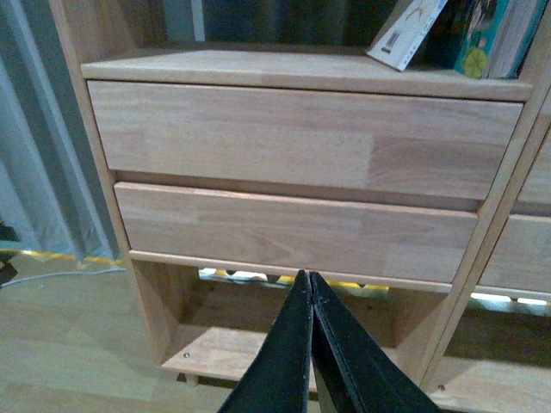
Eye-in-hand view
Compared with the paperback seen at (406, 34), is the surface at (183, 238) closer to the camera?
No.
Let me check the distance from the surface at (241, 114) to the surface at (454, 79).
26.1 centimeters.
